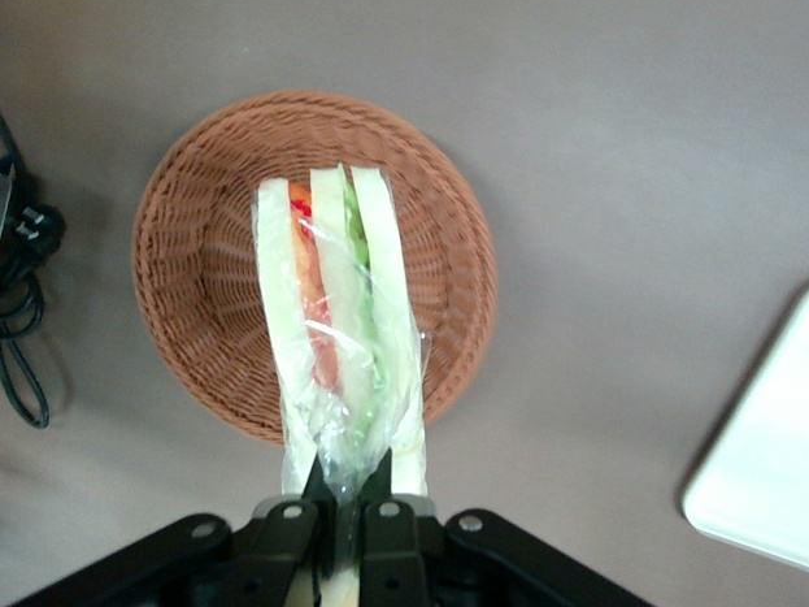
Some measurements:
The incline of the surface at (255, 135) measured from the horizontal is 60 deg.
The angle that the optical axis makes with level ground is 72 deg.
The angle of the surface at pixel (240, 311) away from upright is 84 deg.
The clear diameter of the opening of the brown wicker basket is 10.4 inches.
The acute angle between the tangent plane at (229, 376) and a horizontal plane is 55 deg.
